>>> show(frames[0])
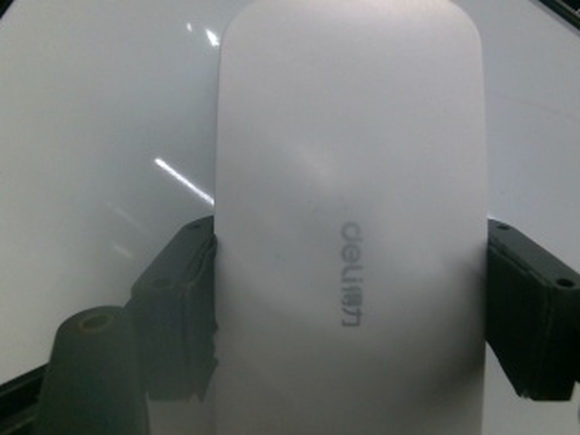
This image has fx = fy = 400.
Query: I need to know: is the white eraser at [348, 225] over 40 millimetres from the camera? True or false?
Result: True.
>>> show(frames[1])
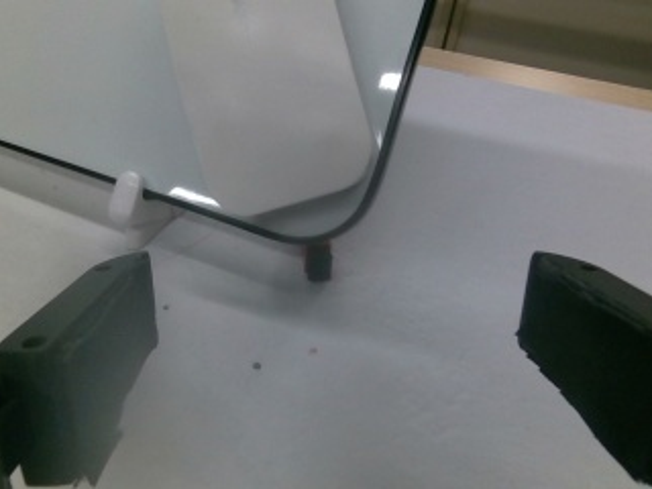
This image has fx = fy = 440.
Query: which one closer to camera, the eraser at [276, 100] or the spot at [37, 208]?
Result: The eraser at [276, 100].
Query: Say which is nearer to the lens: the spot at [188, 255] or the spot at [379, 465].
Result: The spot at [379, 465].
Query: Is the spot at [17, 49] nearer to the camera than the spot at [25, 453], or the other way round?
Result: The spot at [25, 453].
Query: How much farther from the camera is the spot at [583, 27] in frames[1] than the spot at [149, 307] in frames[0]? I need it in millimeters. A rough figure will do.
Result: 1275 millimetres.
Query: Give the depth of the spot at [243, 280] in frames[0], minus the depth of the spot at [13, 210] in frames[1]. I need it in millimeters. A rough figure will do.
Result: -125 millimetres.
